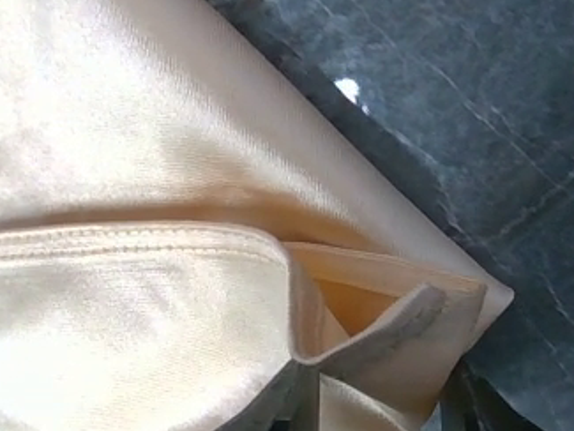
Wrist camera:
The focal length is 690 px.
**Question:** Is the surface at (207, 414) nearer to the point the photo was taken from than the surface at (474, 242)? (Y/N)
**Answer:** N.

**Question:** what is distance of the surface at (151, 90) to the camera
**Answer:** 144 mm.

**Question:** Any idea how far the surface at (474, 242) is from the surface at (207, 414)?
**Answer:** About 79 mm apart.

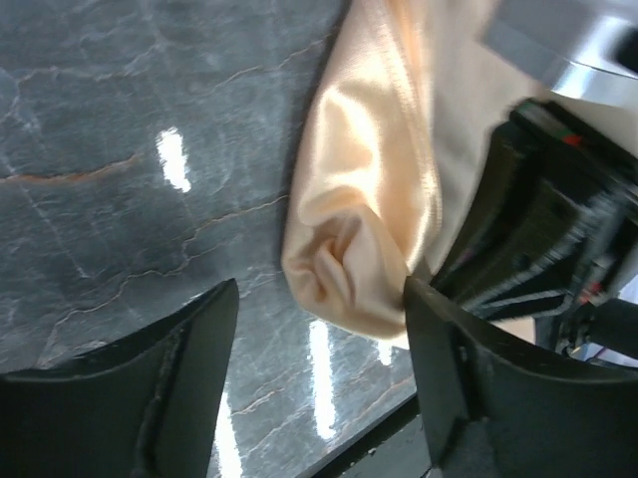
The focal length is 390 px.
**Question:** Is the surface at (30, 354) nearer to the point the photo was taken from than the surface at (273, 114)? (Y/N)
**Answer:** Y.

**Question:** what is distance of the surface at (450, 202) to the camera
**Answer:** 240 mm.

**Question:** Any idea how far the surface at (273, 114) is from the surface at (450, 202)?
**Answer:** About 133 mm apart.

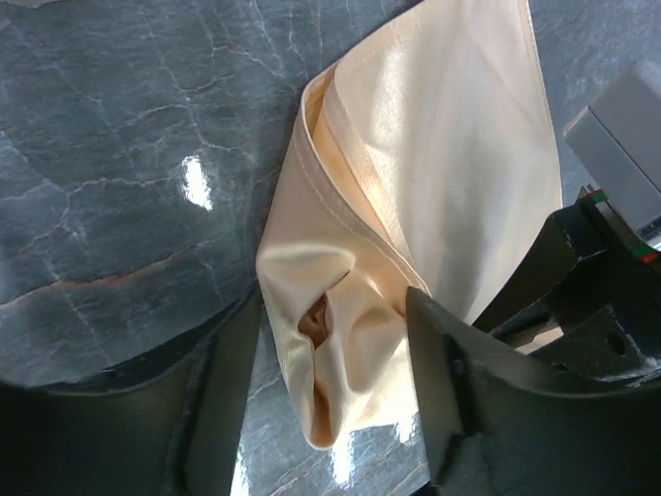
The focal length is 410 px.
**Question:** Is the surface at (420, 200) nearer to the point the photo was taken from than the surface at (638, 270)? (Y/N)
**Answer:** N.

**Question:** what is distance of the surface at (224, 23) to the camera
**Answer:** 124 mm.

**Question:** Any idea how far the surface at (336, 373) is from the surface at (288, 481)?
**Answer:** About 76 mm apart.

